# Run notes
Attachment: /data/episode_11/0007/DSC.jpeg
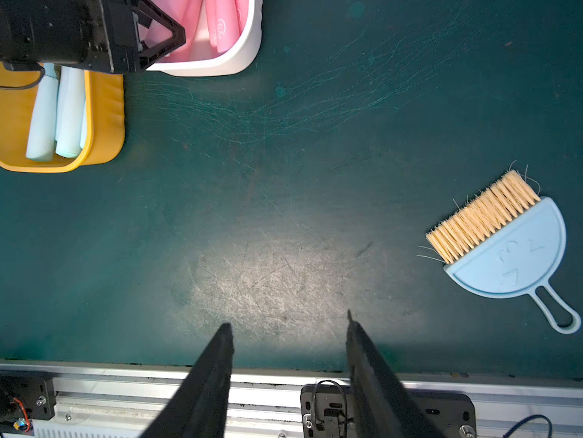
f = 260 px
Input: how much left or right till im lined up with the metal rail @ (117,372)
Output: Estimate: 10.2 in left.
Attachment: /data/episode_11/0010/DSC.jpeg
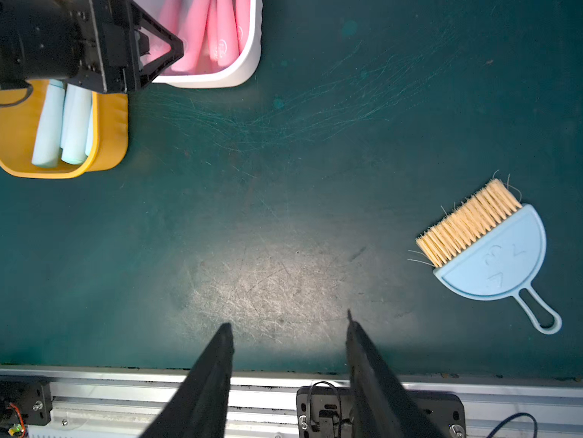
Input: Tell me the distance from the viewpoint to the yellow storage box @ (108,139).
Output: I'd estimate 12.6 in.
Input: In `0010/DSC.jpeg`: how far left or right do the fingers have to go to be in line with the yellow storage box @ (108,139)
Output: Close to 8.8 in left.
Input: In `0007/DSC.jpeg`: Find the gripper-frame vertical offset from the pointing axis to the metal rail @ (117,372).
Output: Moving 12.2 in down aligns it.
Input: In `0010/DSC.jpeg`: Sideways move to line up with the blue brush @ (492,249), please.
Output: About 9.1 in right, I think.
